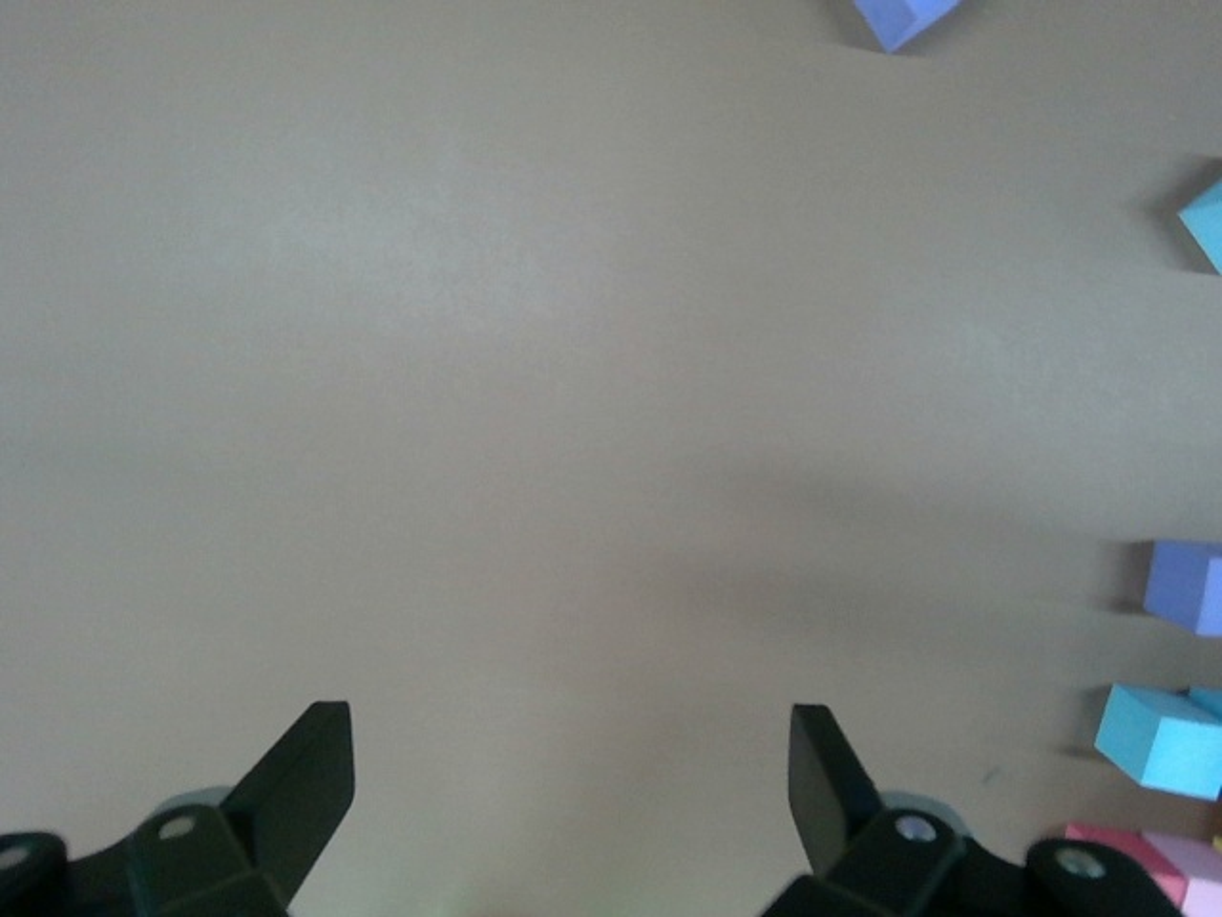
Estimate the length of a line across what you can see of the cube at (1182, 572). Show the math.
Physical size ≈ 6.6 cm
Edge pixels: (1182, 541), (1182, 625)
Size in the image = 625 − 541 = 84 px
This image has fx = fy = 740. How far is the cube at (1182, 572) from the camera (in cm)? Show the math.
Depth = focal length × physical size ÷ size in the image = 740 × 6.6 ÷ 84 = 58.1 cm
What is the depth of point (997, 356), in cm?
58.6
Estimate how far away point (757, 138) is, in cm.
56.6
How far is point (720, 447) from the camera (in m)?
0.60
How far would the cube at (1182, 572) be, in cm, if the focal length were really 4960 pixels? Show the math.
Depth = focal length × physical size ÷ size in the image = 4960 × 6.6 ÷ 84 = 389.7 cm
